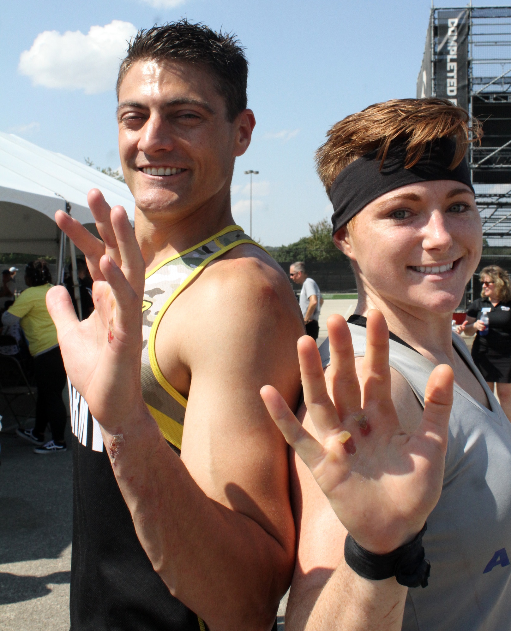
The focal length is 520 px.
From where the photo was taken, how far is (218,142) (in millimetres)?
1515

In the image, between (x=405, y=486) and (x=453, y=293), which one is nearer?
(x=405, y=486)

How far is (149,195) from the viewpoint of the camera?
4.92ft

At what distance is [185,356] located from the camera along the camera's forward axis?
117 cm

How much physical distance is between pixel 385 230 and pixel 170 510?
85 centimetres

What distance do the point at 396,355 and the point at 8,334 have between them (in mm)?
6753

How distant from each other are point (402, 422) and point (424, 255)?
1.58 ft

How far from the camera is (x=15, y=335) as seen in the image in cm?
702

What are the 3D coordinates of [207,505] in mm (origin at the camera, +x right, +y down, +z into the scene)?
(-92, 364, 999)

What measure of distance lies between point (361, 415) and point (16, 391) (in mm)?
6348

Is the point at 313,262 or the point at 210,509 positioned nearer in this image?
the point at 210,509

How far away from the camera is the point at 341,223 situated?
1.46m

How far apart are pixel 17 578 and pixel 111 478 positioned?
2.68 metres

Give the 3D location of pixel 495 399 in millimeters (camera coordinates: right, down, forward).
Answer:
(697, 245, 1513)

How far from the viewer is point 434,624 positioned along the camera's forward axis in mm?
1105

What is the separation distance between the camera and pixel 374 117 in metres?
1.37

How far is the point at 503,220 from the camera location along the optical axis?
20.5 metres

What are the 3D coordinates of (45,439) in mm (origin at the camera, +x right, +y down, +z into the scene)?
(-2435, 1440, 6035)

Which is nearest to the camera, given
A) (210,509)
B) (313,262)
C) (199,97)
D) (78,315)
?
(210,509)

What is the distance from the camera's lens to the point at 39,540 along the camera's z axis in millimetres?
3787

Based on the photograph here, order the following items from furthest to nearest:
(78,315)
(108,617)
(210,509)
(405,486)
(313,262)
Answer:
(313,262), (78,315), (108,617), (210,509), (405,486)

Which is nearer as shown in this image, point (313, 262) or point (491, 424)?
point (491, 424)

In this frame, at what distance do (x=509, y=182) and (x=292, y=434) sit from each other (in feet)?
65.5
